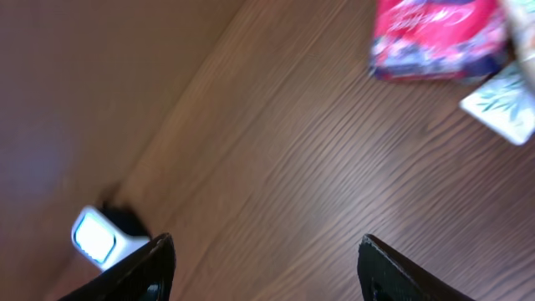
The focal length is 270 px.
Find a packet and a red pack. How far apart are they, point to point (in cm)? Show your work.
Packet: pixel (500, 104), depth ≈ 28.8 cm
Red pack: pixel (439, 37), depth ≈ 28.5 cm
Gap in the image plane ≈ 9.8 cm
Depth gap = 28.8 - 28.5 = 0.3 cm
Straight-line distance = √(gap in the image plane² + depth gap²) = √(9.8² + 0.3²) = 9.8 cm
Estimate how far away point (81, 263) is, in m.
0.655
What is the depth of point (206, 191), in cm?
49.6
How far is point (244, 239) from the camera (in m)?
0.451
